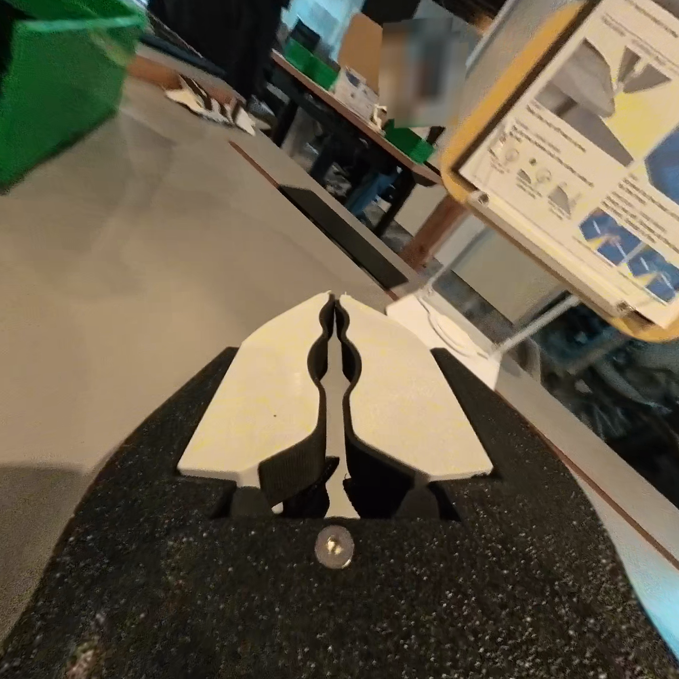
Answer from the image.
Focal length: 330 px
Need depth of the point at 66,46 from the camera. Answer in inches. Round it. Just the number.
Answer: 8
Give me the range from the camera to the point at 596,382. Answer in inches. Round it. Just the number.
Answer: 100
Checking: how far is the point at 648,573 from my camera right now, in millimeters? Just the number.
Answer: 345
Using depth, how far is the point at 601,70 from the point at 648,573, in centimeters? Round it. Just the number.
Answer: 52
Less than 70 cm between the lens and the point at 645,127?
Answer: yes
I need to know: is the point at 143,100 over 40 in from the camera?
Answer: no
